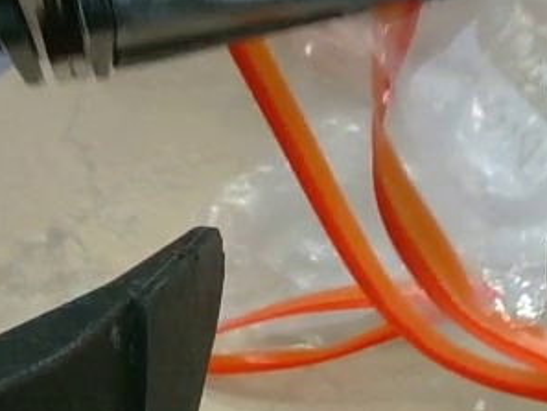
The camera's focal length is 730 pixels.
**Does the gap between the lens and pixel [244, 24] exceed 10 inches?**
No

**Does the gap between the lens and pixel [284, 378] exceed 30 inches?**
No

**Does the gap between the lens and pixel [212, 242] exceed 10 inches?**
No

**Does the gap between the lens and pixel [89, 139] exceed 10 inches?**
Yes

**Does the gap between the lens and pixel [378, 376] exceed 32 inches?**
No

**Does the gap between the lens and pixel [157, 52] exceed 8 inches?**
No

